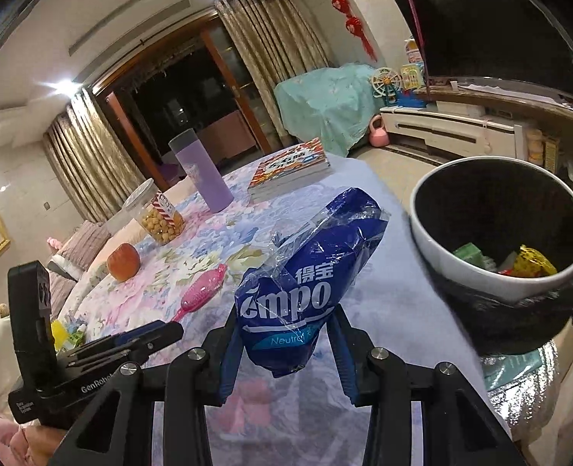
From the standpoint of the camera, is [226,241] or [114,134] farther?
[114,134]

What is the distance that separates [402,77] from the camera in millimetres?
1309

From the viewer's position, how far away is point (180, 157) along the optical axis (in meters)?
0.452

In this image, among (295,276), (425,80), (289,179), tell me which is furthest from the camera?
(425,80)

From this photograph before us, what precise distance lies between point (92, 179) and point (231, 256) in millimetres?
3050

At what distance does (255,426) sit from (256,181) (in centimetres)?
41.4

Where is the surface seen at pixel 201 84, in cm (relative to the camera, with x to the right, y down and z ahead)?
(-126.4, -225.5, 289.3)

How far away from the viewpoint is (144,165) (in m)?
2.499

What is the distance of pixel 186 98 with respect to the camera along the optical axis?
2.956m

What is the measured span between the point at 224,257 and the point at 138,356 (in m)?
0.210

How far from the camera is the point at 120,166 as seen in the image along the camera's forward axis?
2209mm

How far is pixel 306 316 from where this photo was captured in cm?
9.3

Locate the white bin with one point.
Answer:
(450,253)

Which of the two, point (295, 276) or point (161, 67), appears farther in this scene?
point (161, 67)

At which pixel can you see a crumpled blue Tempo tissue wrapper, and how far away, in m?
[308, 276], 0.097 m

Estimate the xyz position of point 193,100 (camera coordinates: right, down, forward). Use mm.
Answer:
(-1413, -2044, 3014)

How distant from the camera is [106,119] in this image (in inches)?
78.06

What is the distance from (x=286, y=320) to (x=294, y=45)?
2957 mm

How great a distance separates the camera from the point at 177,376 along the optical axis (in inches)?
2.33
